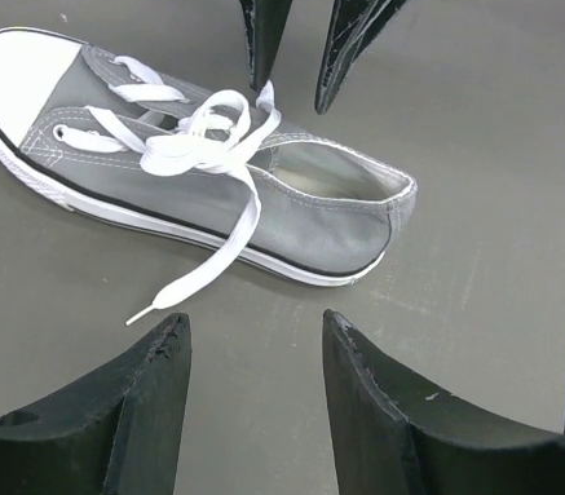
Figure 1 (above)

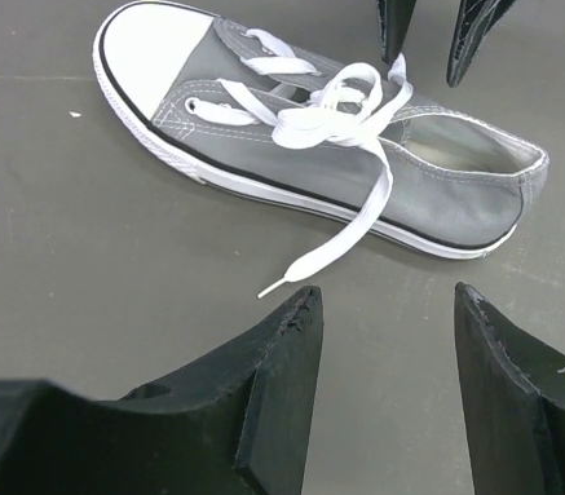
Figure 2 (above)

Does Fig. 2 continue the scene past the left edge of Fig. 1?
Yes
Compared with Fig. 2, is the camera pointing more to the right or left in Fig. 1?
Right
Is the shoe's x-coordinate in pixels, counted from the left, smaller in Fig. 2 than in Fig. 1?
No
